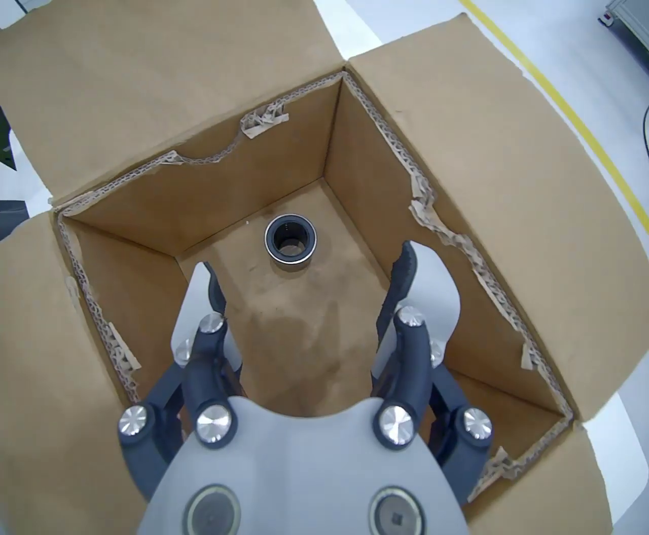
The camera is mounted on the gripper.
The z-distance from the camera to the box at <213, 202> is 24 centimetres.
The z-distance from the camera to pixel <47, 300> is 13 centimetres.
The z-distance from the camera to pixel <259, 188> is 26 centimetres.
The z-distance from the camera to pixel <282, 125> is 19 centimetres.
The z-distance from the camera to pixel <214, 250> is 30 centimetres.
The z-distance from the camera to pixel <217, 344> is 8 centimetres.
